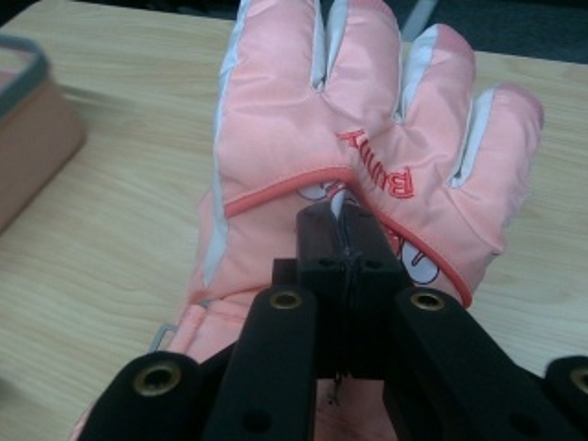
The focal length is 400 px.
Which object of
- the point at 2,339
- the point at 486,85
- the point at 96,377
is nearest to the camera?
the point at 96,377

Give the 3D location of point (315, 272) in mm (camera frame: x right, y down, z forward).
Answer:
(4, 10, 79)

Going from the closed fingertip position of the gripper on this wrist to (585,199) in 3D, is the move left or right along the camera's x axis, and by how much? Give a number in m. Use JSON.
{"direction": "right", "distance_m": 0.207}

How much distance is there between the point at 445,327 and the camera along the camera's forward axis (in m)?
0.06

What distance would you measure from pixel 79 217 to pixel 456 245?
12.25 inches

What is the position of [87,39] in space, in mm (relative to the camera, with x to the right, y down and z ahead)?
(-258, -226, 495)

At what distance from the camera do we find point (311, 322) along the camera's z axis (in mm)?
66

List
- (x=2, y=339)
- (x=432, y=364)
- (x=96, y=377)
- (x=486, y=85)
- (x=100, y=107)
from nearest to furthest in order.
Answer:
1. (x=432, y=364)
2. (x=96, y=377)
3. (x=2, y=339)
4. (x=486, y=85)
5. (x=100, y=107)

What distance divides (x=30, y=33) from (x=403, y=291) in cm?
62.6

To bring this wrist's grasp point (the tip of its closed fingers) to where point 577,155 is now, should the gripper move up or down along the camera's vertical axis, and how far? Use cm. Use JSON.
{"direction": "up", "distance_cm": 5.9}

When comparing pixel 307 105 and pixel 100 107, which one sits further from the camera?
pixel 100 107

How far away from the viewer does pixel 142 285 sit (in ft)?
0.95

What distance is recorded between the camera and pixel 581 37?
1.31 metres

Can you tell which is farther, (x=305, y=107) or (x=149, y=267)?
(x=149, y=267)

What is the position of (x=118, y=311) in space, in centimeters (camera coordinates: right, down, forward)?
(-12.4, 6.4, 28.0)

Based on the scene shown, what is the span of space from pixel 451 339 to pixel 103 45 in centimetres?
54.6

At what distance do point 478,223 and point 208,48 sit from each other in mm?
418

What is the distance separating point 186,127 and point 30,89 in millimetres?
127

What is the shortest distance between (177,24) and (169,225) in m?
0.31

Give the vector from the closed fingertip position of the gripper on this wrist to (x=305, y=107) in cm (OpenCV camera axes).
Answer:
(-0.5, -4.1, 0.9)

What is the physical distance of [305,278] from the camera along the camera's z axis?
0.259 feet

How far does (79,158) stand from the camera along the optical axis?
14.65 inches

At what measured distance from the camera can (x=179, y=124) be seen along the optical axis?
0.39 meters

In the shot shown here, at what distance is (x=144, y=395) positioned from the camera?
53mm

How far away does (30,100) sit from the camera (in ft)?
1.03

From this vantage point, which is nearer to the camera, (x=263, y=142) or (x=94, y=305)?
(x=263, y=142)

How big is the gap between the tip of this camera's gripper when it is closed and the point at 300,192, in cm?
1.7
